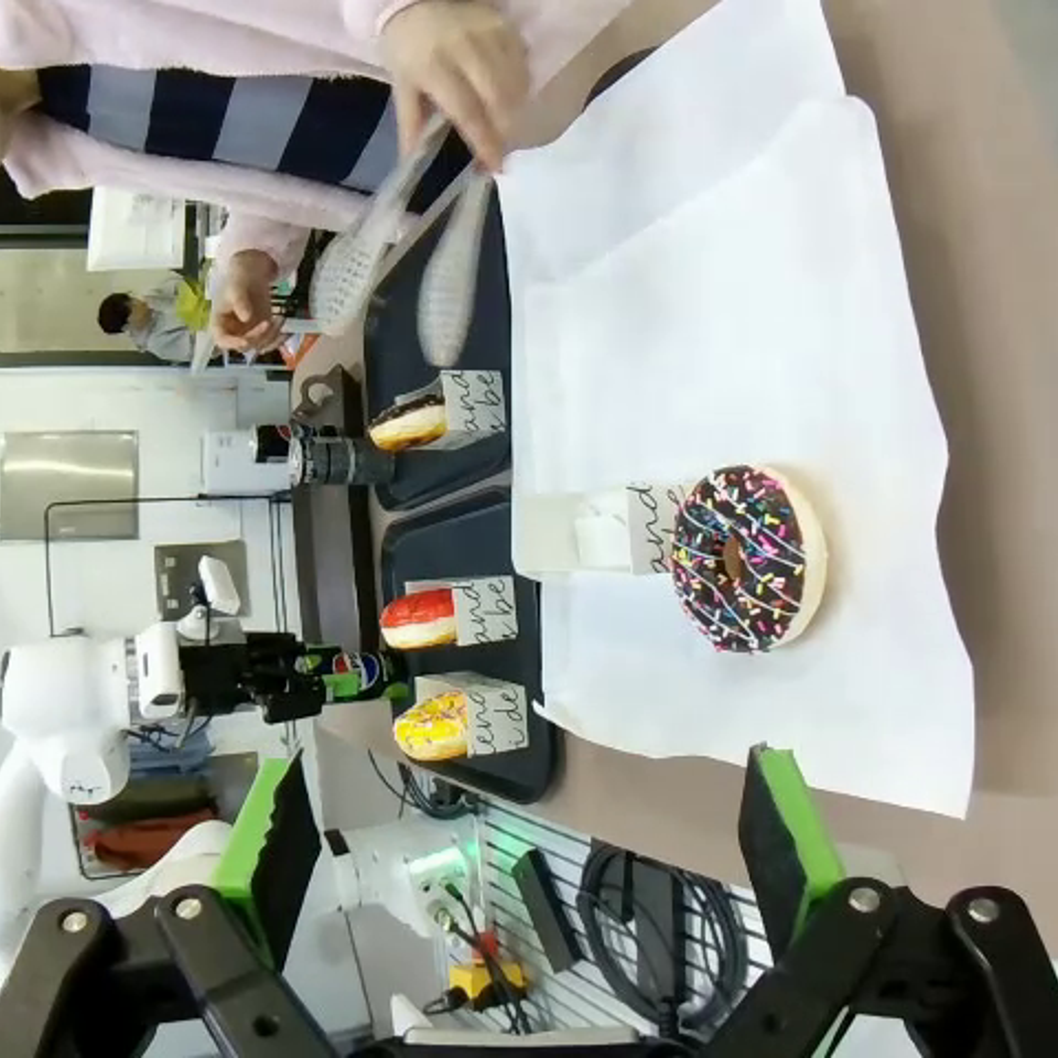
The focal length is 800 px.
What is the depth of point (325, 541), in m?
0.98
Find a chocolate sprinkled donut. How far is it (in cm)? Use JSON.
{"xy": [746, 556], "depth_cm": 37.8}
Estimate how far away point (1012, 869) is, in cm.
29.4
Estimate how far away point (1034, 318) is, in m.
0.27
